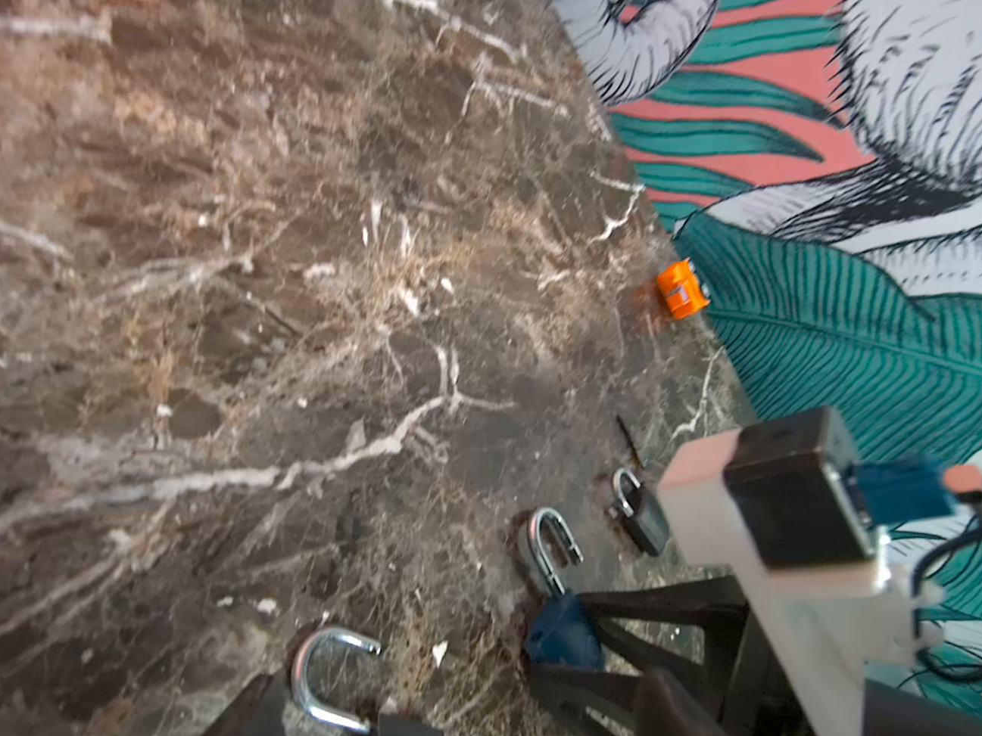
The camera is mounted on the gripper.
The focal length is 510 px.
1. Which way should the camera pan to push the small dark padlock @ (x=639, y=510) further from the centre of the view, right or left?
Left
2. From the camera's view, does the small dark padlock @ (x=639, y=510) add to the count of things on the gripper's left side?
No
